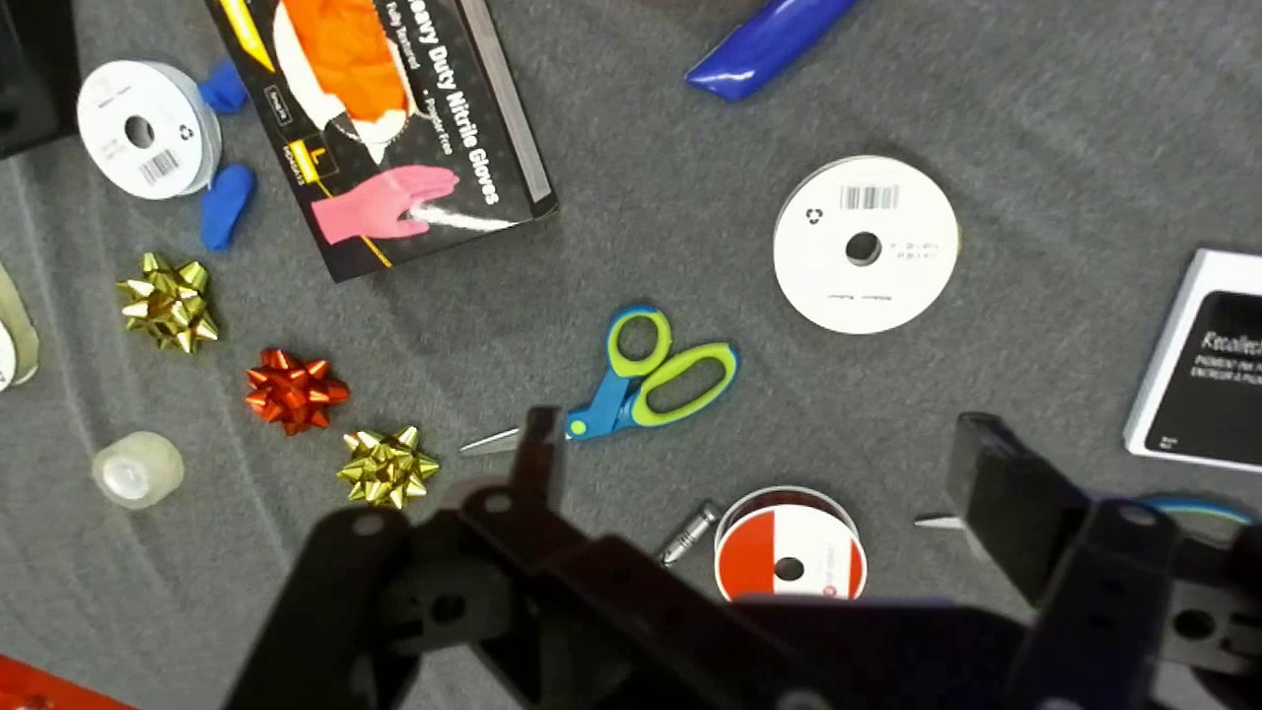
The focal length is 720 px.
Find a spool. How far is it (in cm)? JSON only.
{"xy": [786, 533], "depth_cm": 47.7}
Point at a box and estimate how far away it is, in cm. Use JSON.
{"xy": [379, 80], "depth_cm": 37.5}
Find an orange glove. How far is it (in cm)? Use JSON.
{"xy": [339, 31], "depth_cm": 36.8}
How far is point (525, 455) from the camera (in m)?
0.134
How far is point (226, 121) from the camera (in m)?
0.458
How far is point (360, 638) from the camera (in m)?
0.085
